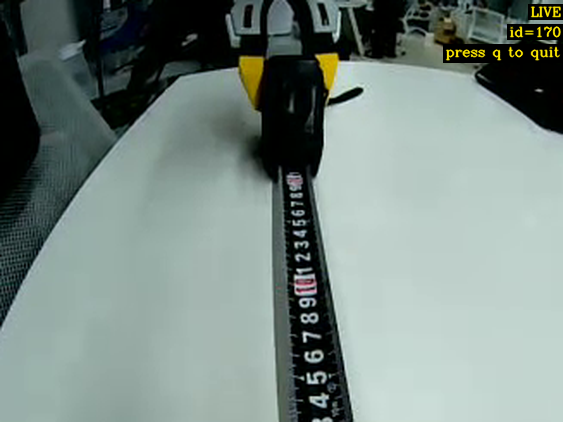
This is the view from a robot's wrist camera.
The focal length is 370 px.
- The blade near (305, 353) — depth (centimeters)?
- 14.0 centimeters
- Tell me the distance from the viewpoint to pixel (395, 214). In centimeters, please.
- 23.1 centimeters
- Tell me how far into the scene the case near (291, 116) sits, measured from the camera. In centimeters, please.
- 24.5 centimeters
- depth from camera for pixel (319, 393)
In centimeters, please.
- 12.5 centimeters
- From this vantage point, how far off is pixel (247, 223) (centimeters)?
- 23.2 centimeters
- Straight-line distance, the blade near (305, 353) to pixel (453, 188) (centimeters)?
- 18.6 centimeters
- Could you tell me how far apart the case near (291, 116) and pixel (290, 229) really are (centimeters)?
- 8.7 centimeters
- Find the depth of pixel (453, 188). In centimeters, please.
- 25.7 centimeters
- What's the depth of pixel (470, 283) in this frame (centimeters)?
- 18.0 centimeters
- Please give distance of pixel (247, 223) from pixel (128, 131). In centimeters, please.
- 25.7 centimeters
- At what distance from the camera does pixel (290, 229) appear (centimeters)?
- 20.4 centimeters
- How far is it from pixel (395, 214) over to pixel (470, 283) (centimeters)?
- 7.0 centimeters
